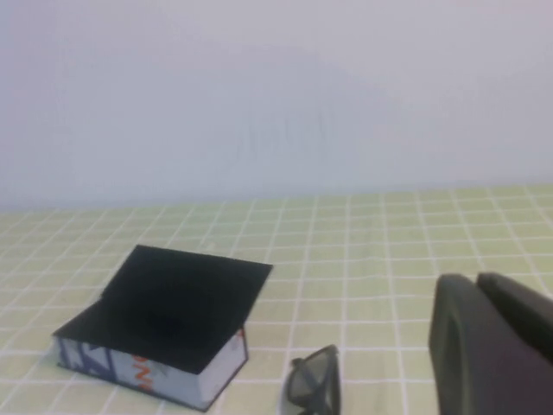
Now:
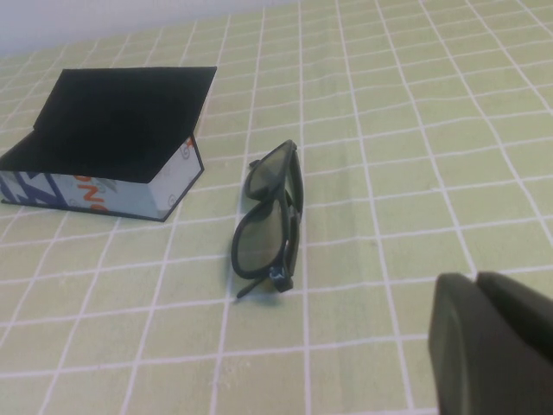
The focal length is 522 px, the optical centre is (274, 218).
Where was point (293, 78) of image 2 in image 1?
[338, 273]
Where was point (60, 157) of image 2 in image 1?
[121, 333]
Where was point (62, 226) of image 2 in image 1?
[110, 401]
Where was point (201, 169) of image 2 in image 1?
[246, 358]
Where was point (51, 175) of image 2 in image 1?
[110, 351]
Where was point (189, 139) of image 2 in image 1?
[239, 331]
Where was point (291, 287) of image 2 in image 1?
out of view
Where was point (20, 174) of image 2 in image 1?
[82, 344]
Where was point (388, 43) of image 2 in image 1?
[428, 251]
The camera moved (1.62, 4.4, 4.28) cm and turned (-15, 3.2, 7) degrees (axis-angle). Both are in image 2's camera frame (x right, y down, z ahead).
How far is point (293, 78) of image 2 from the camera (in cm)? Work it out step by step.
Match in image 1: (338, 273)
Lens distortion: small
With the camera's turn undone = (338, 273) rotated by (15, -3.2, -7) degrees = (307, 129)
Parallax in y = 129 - 78 = 51 px
Pixels from centre = 129 - 218 = -89 px
Depth = (focal length * move down - pixels from centre * move ahead) / parallax = (522 * 4.4 - (-89) * 4.28) / 51 = (2296.8 - (-380.92)) / 51 = 2677.72 / 51 = 52.5 cm
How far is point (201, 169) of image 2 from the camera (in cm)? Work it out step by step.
Match in image 1: (246, 358)
Lens distortion: small
With the camera's turn undone = (246, 358) rotated by (15, -3.2, -7) degrees = (227, 223)
Parallax in y = 223 - 169 = 54 px
Pixels from centre = 223 - 218 = 5 px
Depth = (focal length * move down - pixels from centre * move ahead) / parallax = (522 * 4.4 - 5 * 4.28) / 54 = (2296.8 - 21.4) / 54 = 2275.4 / 54 = 42.1 cm
